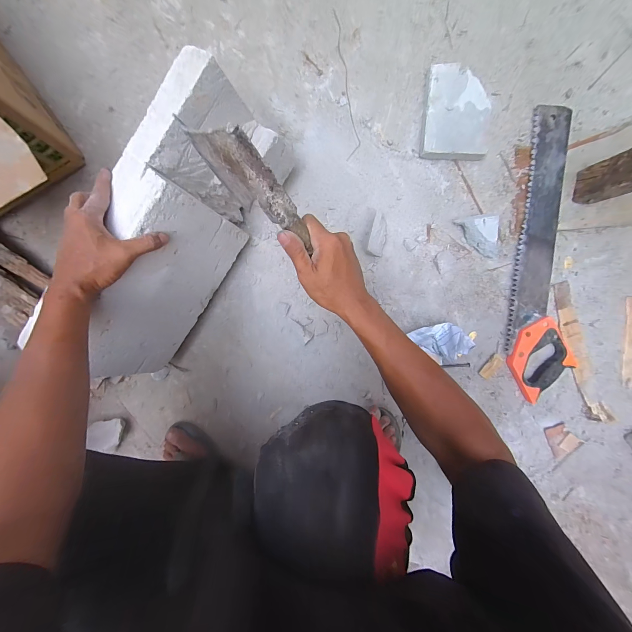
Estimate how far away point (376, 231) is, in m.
0.526
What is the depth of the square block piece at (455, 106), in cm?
52.1
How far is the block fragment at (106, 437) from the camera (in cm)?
59.4
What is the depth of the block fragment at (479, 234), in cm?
53.6
